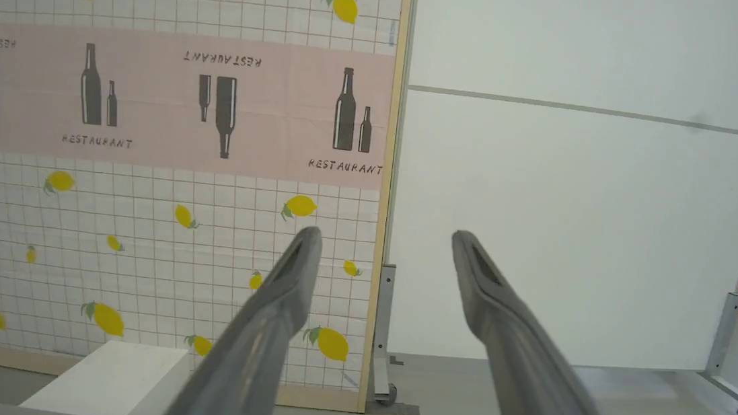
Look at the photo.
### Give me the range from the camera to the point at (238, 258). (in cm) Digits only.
81.5

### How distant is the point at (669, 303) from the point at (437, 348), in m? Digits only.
0.751

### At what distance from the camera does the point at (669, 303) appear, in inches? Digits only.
39.7

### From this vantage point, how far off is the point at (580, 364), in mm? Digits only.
1014

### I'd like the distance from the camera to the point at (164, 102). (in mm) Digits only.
758

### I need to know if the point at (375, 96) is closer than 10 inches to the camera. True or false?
False

